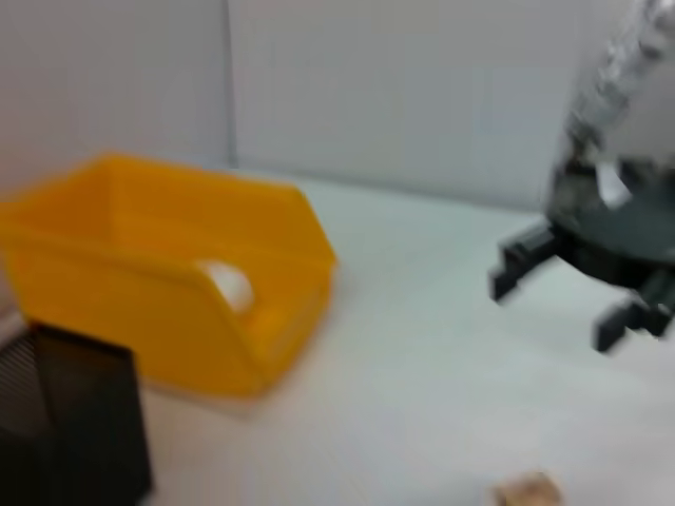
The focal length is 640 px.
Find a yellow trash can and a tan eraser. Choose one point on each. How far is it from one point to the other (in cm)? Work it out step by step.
Yellow trash can: pixel (148, 264), depth ~ 39.7 cm
Tan eraser: pixel (528, 489), depth ~ 38.1 cm
Gap in the image plane ~ 26.4 cm
Depth gap = 39.7 - 38.1 = 1.6 cm
Total distance = sqrt(gap in the image plane**2 + depth gap**2) = sqrt(26.4**2 + 1.6**2) = 26.4 cm
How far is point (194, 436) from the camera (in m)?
0.43
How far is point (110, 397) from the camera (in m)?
0.32
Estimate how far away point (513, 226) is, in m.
0.71
